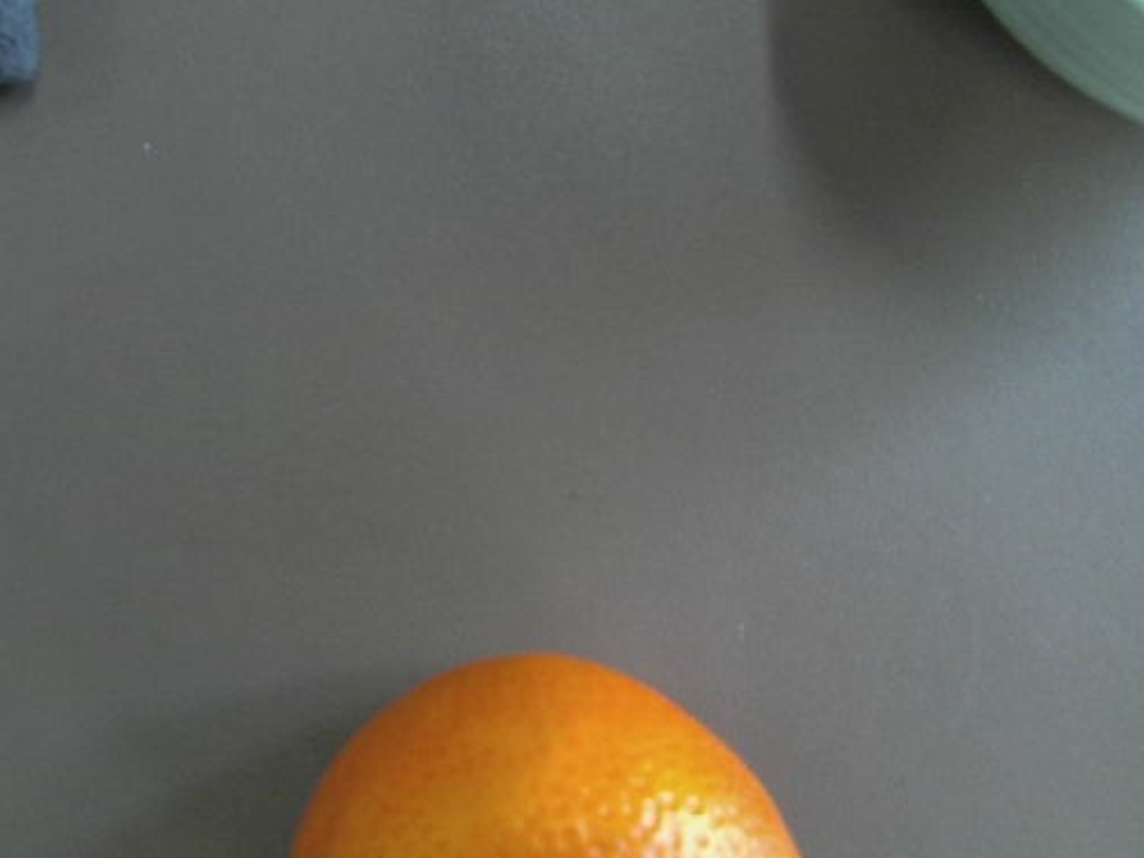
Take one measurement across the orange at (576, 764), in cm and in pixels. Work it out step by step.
Actual size ≈ 5.8 cm
Edges: (332, 764), (744, 764)
Size in pixels = 744 - 332 = 412 px
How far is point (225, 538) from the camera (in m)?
0.181
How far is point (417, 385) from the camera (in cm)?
18.5
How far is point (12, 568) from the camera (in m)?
0.178
